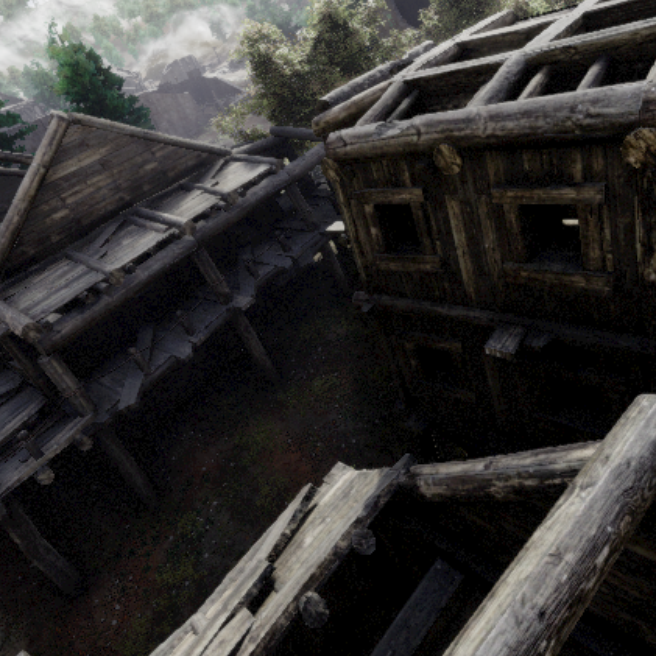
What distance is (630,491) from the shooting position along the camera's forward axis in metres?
3.44

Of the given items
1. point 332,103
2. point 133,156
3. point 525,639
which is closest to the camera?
point 525,639

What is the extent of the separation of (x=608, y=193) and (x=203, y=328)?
36.3ft

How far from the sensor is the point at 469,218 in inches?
262

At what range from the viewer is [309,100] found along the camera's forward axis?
62.3 ft

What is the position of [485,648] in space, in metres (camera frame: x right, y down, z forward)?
(0.85, 1.69, 2.86)

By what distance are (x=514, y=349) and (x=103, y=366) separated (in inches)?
456

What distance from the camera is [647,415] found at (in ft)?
12.6

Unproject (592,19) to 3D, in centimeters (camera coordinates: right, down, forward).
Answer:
(444, -517, 767)

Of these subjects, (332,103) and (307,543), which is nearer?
(307,543)

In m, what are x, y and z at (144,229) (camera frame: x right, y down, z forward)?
(-5.13, -2.80, 13.89)

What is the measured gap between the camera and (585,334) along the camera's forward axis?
6439mm

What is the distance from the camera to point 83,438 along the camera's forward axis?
39.4ft

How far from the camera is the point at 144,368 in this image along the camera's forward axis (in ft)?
43.0

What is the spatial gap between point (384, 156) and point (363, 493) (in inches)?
181

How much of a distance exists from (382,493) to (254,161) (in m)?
12.9

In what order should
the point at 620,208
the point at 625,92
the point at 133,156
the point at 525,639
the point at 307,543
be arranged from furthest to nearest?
the point at 133,156 → the point at 307,543 → the point at 620,208 → the point at 625,92 → the point at 525,639

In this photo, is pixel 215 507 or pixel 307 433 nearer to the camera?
pixel 215 507

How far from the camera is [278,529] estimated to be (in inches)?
294

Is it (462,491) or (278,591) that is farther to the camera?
(278,591)

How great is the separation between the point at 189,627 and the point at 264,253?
11.5 m

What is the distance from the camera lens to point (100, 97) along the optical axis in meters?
28.8

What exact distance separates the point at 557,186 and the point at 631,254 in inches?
44.6
